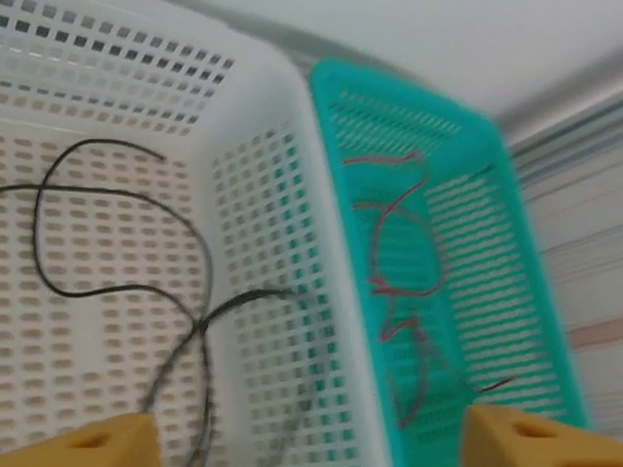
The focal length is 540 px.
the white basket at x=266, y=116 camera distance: 38.4 cm
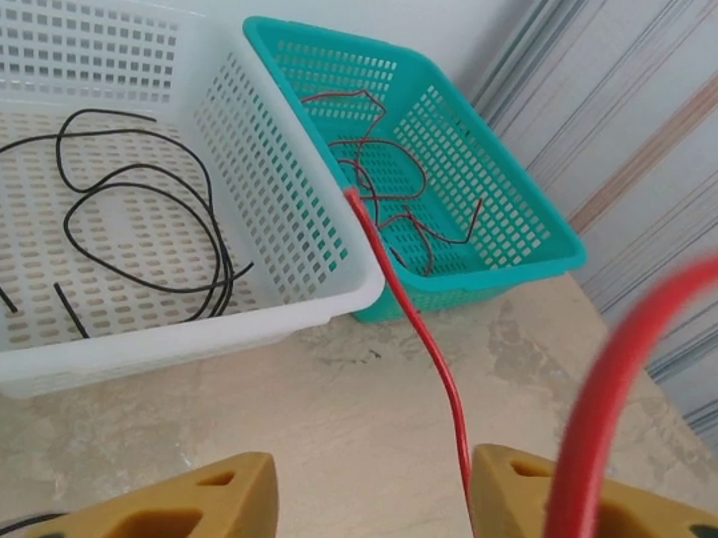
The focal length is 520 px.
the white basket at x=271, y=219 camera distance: 43.4 cm
